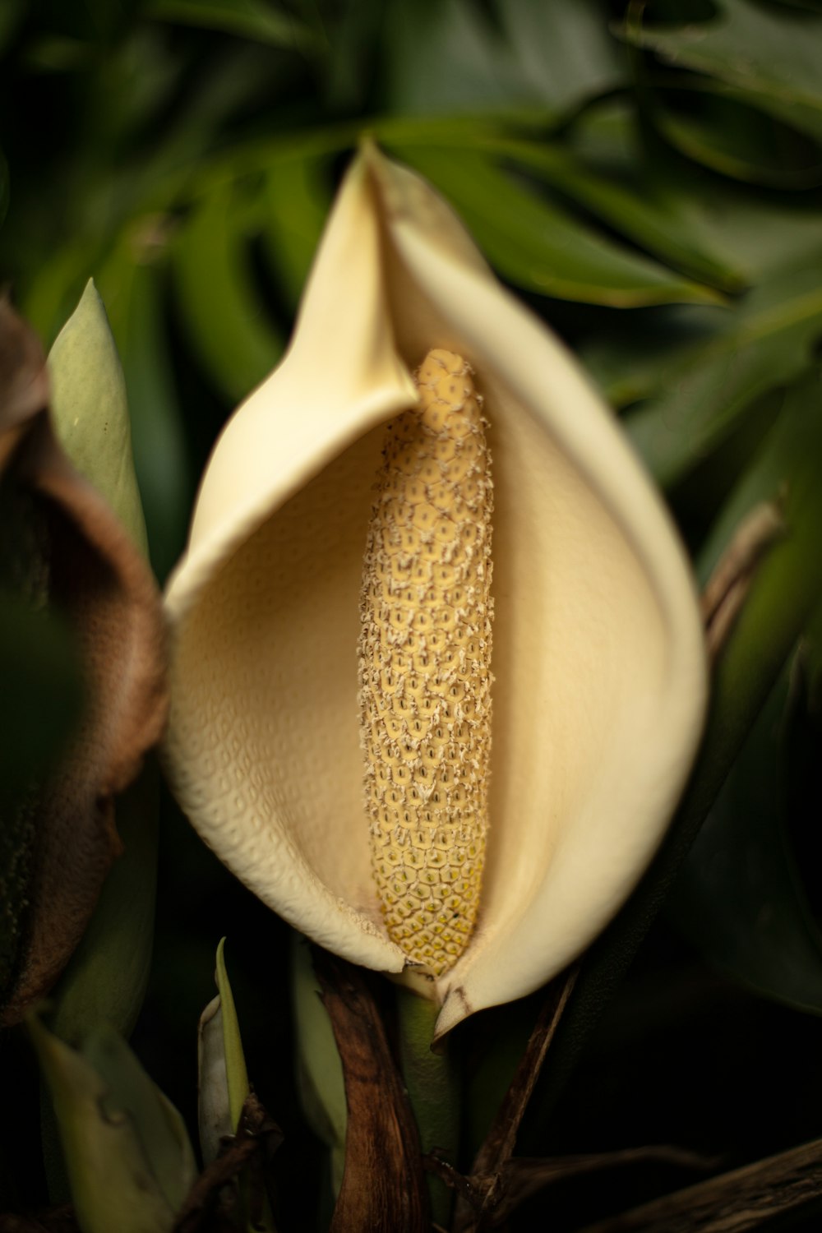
### Please tell me the depth of the yellow bumpy florets as seen from the camera. [mm]
389

### Is the breadth of the yellow bumpy florets smaller than 14 mm? (Y/N)
N

### Determine the length of the yellow bumpy florets. [mm]
169

